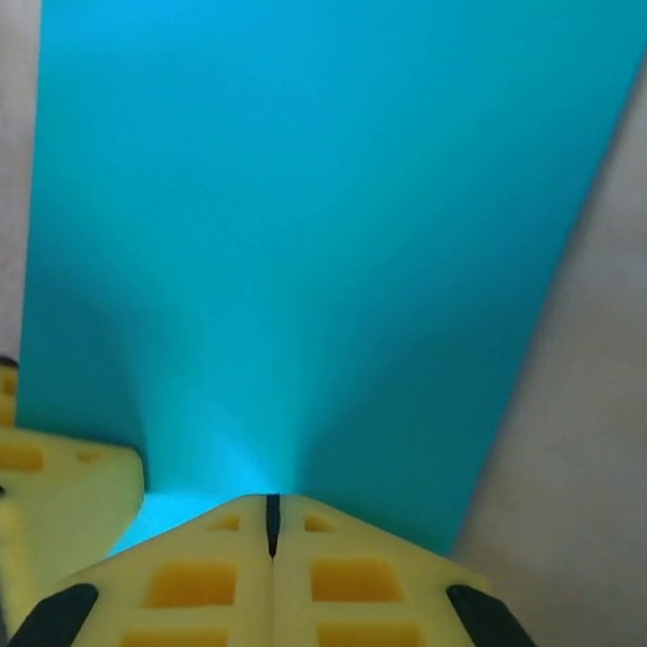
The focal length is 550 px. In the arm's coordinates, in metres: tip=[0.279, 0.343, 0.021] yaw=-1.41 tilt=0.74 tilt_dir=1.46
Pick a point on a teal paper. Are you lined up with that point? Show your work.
Teal paper: pixel (310, 188)
Where the gripper would land if lowered straight down: (304, 503)
Offset right in the image ≈ 0.001 m
Offset up in the image ≈ 0.056 m
Image right, in the arm's axes = (cos(yaw), sin(yaw)) = (cos(-1.41), sin(-1.41)) = (0.160, -0.987)
Image up, in the arm's axes = (-sin(yaw), cos(yaw)) = (0.987, 0.160)
Move = offset right × image right + offset up × image up = 0.001 × (0.160, -0.987) + 0.056 × (0.987, 0.160) = (0.055, 0.008) m
Goal = tip + move = (0.279, 0.343) + (0.055, 0.008) = (0.334, 0.351) m
Length of the move = √(0.055² + 0.008²) = 0.056 m
Lined up (within 0.02 m)? 0.056 ≥ 0.02, so no
